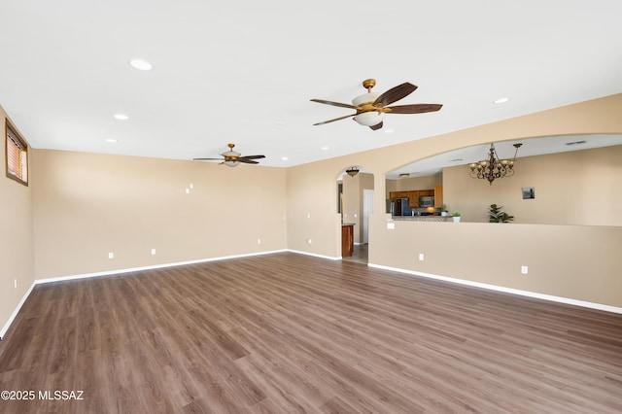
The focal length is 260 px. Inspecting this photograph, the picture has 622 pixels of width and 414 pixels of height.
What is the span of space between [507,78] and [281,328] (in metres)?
3.63

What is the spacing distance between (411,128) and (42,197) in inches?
278

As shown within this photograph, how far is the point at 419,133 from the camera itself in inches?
183

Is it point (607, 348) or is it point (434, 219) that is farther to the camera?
point (434, 219)

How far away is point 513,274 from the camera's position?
4.16m

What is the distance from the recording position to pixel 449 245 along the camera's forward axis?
192 inches

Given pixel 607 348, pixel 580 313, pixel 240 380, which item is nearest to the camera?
pixel 240 380

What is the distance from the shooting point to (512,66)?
2482 mm

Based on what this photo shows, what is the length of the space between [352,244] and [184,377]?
19.8ft

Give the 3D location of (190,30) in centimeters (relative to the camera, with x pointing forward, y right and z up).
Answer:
(190, -87, 127)

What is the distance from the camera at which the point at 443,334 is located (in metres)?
2.85

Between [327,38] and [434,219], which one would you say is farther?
[434,219]

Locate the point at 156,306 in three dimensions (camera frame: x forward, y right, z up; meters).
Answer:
(3.80, -2.23, -1.44)

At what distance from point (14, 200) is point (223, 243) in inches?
165

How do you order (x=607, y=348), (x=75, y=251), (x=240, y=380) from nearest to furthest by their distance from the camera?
(x=240, y=380) → (x=607, y=348) → (x=75, y=251)

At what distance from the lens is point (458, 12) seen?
177 cm

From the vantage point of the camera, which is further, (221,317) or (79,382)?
(221,317)

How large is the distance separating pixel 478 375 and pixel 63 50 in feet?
13.9

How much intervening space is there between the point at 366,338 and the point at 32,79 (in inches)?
164

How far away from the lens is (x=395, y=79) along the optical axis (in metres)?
2.67

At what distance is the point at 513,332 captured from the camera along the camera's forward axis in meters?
2.88

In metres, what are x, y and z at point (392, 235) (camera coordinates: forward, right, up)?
(5.75, 1.77, -0.63)

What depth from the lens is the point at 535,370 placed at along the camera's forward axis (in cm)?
221
